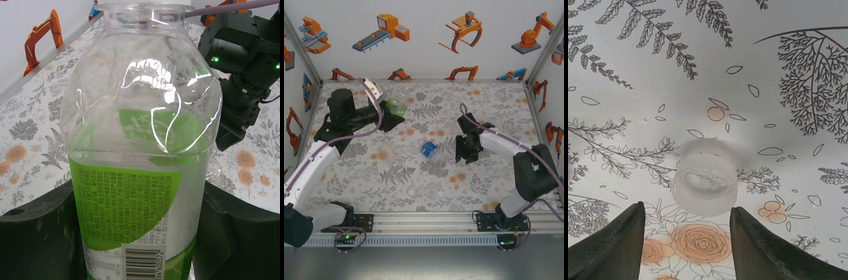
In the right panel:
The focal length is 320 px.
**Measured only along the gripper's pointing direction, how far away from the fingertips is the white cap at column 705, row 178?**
2.2 cm more.

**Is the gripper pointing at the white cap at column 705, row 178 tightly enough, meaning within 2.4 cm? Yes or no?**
Yes.

